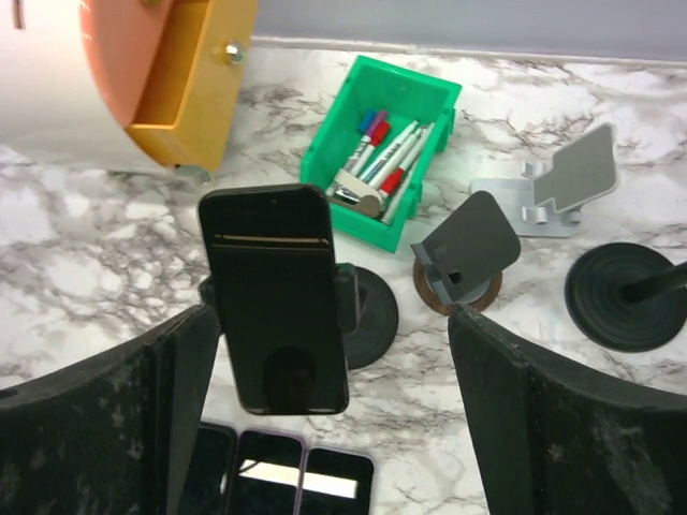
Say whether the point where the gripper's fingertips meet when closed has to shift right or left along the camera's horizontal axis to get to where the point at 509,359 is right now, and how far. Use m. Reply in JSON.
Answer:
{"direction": "right", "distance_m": 0.042}

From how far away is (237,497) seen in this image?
42.0cm

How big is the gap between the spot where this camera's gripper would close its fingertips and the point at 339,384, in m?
0.119

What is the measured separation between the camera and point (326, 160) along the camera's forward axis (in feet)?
1.533

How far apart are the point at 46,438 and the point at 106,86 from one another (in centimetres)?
33.8

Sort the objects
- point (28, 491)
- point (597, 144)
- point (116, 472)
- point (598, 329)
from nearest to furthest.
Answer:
point (28, 491) < point (116, 472) < point (597, 144) < point (598, 329)

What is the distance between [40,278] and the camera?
528 mm

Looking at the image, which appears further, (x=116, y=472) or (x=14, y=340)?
(x=14, y=340)

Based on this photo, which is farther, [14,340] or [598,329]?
[14,340]

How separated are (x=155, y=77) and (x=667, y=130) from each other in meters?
0.549

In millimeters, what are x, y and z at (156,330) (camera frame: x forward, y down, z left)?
(115, 19, 53)

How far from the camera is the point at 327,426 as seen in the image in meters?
0.435

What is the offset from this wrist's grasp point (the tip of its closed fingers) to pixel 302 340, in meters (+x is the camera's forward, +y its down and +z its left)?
(0.095, 0.027, 0.020)

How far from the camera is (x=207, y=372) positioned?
138mm

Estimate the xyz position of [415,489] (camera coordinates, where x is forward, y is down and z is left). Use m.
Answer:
(0.409, 0.224, -0.068)

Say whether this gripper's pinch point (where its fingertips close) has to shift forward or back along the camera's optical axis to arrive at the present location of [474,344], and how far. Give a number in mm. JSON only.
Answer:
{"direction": "back", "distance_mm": 31}

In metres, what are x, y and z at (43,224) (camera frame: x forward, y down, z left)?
(0.548, -0.047, 0.400)

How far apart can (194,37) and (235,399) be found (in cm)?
37.1

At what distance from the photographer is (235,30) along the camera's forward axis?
42.2 centimetres

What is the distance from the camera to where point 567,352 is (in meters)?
0.423

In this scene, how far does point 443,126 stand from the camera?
1.380 ft

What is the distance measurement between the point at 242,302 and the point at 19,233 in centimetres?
49.0

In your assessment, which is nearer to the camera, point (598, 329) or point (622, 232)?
point (598, 329)

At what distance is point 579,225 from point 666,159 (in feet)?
0.414

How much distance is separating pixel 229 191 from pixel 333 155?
27.5cm

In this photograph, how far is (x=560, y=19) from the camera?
472 mm

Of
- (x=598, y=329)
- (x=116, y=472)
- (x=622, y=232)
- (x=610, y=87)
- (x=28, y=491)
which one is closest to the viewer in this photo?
(x=28, y=491)
